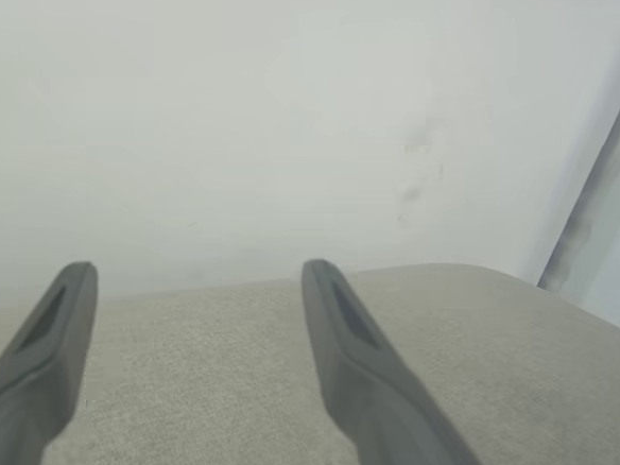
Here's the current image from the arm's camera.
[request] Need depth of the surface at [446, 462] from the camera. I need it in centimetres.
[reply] The surface at [446, 462] lies at roughly 6 centimetres from the camera.
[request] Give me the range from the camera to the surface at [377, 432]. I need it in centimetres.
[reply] Relative to the camera, the surface at [377, 432] sits at a depth of 7 centimetres.
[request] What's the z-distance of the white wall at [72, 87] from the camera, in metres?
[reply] From the lens, the white wall at [72, 87] is about 0.48 metres away.
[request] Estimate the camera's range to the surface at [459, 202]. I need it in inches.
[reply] From the viewpoint of this photo, the surface at [459, 202] is 37 inches away.
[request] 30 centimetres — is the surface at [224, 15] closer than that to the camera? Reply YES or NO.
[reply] NO.
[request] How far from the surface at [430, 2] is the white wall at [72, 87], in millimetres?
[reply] The 3D distance between the white wall at [72, 87] and the surface at [430, 2] comes to 481 millimetres.
